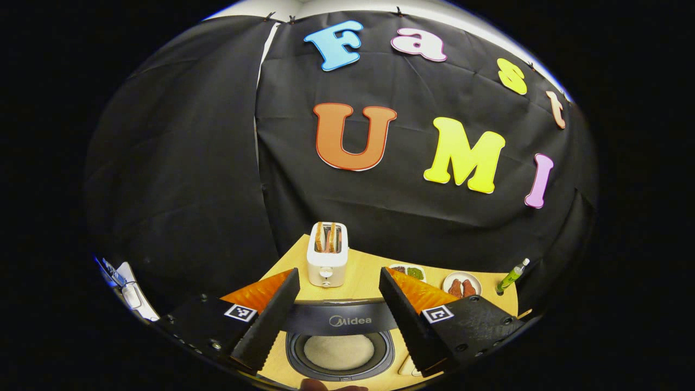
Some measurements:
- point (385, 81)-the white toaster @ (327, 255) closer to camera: the white toaster @ (327, 255)
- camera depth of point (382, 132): 24 inches
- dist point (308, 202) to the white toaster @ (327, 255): 16 inches
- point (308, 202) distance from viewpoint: 31 inches
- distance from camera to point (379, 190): 27 inches
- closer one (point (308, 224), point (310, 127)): point (310, 127)
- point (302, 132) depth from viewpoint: 26 inches
